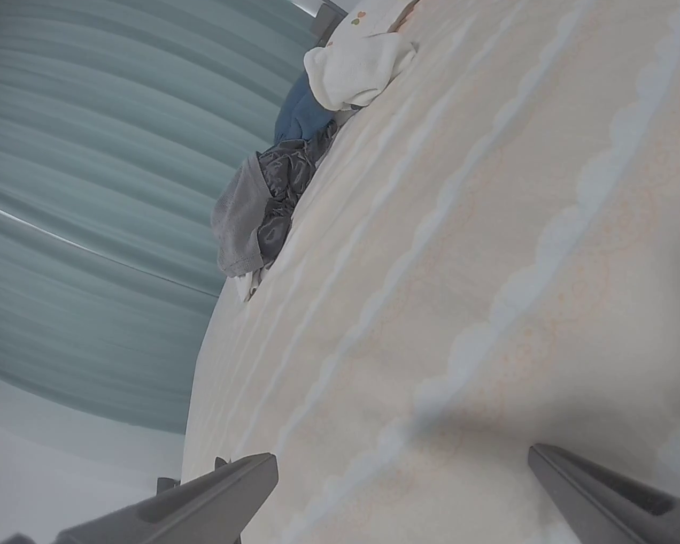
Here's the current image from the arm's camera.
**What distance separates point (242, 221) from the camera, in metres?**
It's about 0.470 m away.

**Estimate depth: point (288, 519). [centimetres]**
Point (288, 519) sits about 16.0 cm away.

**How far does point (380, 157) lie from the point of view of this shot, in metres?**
0.251 m from the camera.

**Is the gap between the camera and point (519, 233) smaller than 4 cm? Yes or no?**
no

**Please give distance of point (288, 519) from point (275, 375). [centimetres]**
My estimate is 14.2 cm.

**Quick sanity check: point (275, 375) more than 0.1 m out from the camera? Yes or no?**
yes

